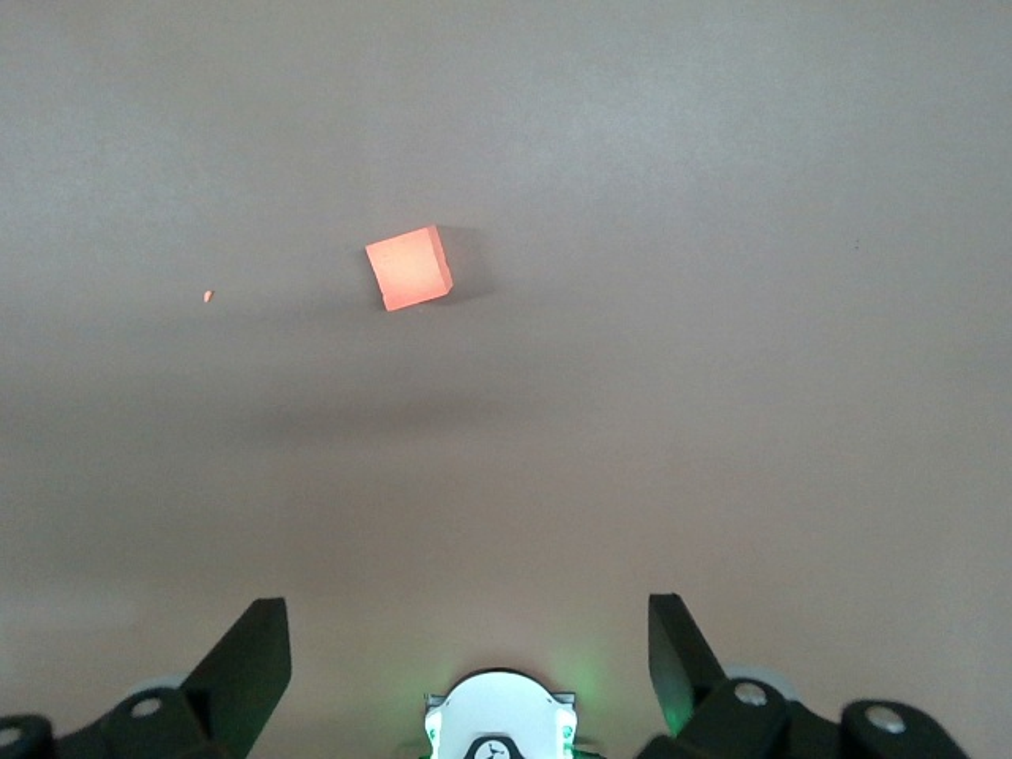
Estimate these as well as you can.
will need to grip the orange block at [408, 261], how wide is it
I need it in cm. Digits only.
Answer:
6.5
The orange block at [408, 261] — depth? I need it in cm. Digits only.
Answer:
55.2
